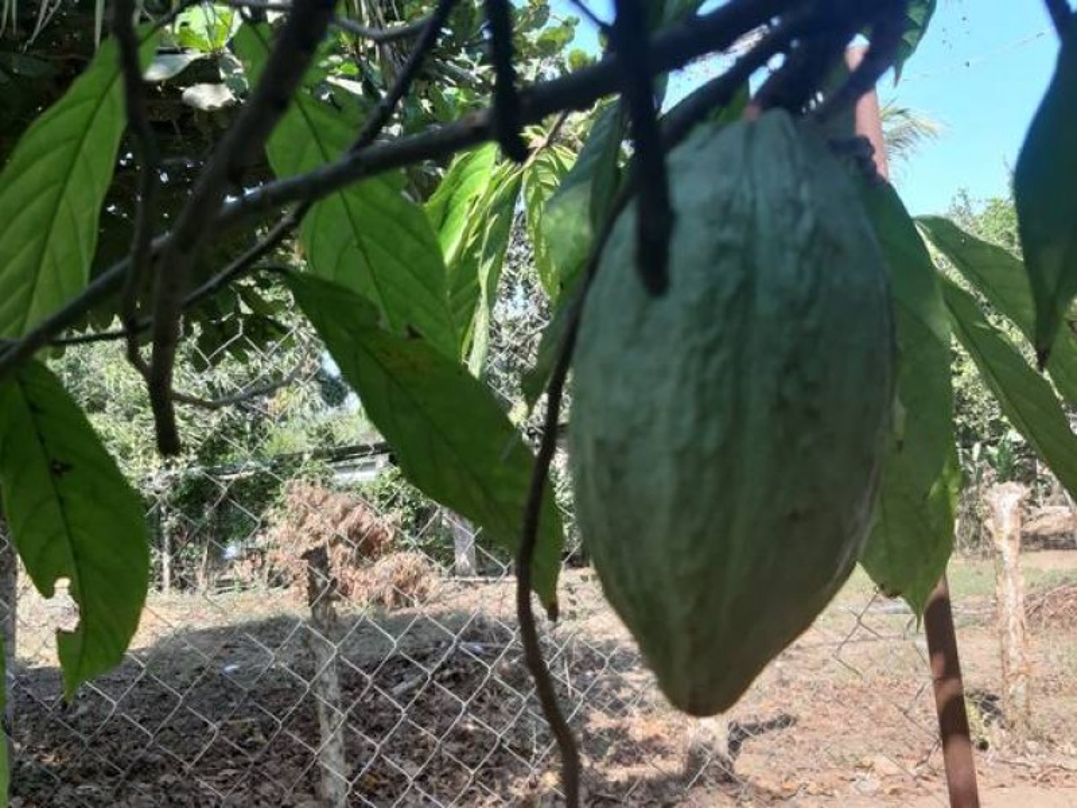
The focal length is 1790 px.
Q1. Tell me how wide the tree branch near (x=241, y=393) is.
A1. 0.5 centimeters

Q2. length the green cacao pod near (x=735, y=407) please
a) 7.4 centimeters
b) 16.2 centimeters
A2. b

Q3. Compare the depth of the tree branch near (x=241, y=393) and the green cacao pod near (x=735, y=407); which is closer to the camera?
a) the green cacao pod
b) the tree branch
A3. a

